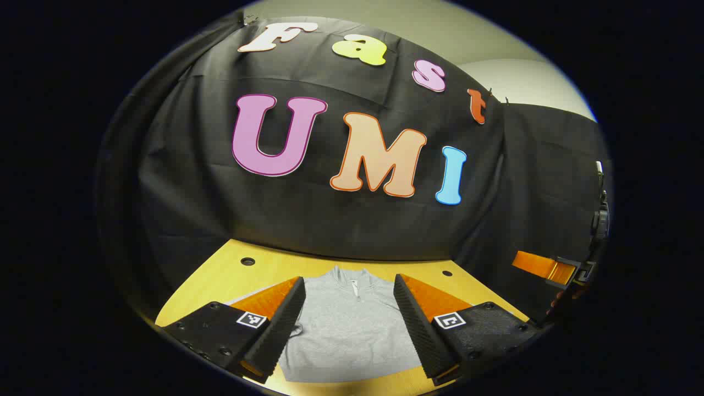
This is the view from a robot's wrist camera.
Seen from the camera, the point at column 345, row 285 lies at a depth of 49.2 centimeters.
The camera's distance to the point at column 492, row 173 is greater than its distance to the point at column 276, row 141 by 17.5 centimeters.
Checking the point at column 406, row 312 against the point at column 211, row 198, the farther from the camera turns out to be the point at column 211, row 198.
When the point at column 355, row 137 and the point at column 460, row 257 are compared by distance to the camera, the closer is the point at column 355, row 137.
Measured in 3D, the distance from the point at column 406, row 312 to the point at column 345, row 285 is 45.2 centimeters.
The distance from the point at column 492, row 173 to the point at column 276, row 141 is 98.4 centimeters.
